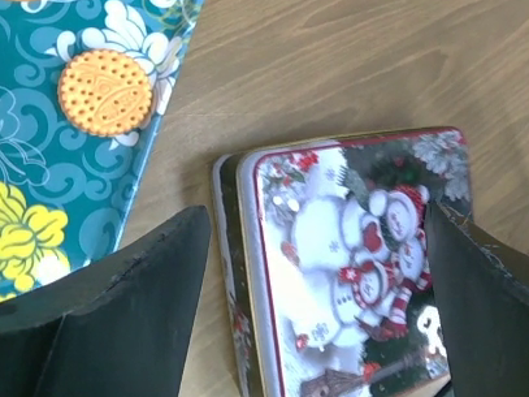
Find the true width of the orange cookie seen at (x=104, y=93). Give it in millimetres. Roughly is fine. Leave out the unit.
47
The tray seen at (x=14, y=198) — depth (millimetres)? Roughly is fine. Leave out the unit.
261
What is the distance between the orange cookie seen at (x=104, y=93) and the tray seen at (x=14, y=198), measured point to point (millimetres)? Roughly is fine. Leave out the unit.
71
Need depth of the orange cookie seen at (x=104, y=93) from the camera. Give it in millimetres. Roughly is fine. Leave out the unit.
275
